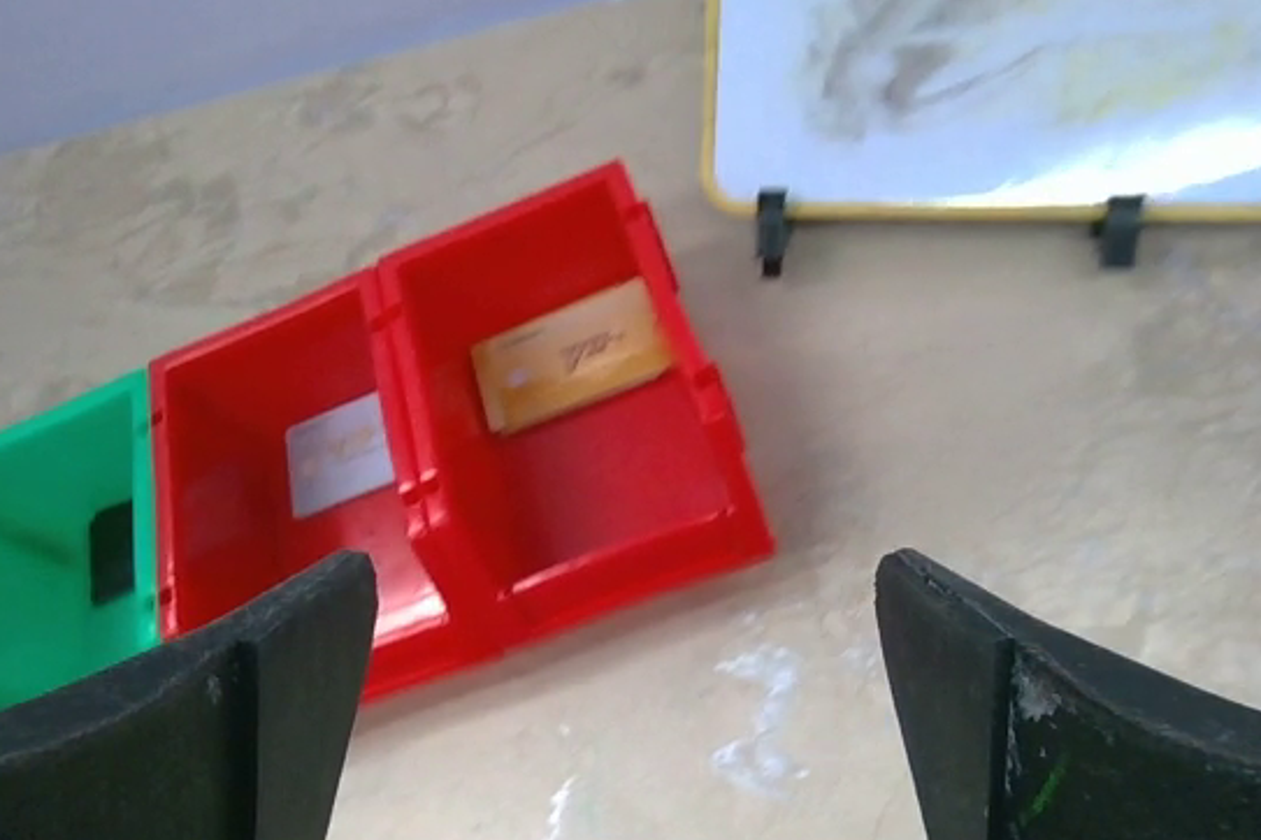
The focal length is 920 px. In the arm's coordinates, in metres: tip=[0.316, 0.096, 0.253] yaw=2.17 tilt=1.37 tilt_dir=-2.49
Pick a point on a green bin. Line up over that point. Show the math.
Green bin: at (40, 599)
Where the gripper would land: (799, 779)
Gap right in the picture ≈ -0.363 m
Gap up in the picture ≈ 0.096 m
Picture right, in the arm's axes = (cos(yaw), sin(yaw)) = (cos(2.17), sin(2.17)) = (-0.564, 0.826)
Picture up, in the arm's axes = (-sin(yaw), cos(yaw)) = (-0.826, -0.564)
Move = gap right × picture right + gap up × picture up = -0.363 × (-0.564, 0.826) + 0.096 × (-0.826, -0.564) = (0.125, -0.354) m
New position = tip + move = (0.316, 0.096) + (0.125, -0.354) = (0.441, -0.258) m
Distance to move = √(0.125² + (-0.354)²) = 0.375 m
Already lined up (within 0.02 m)? 0.375 ≥ 0.02, so no
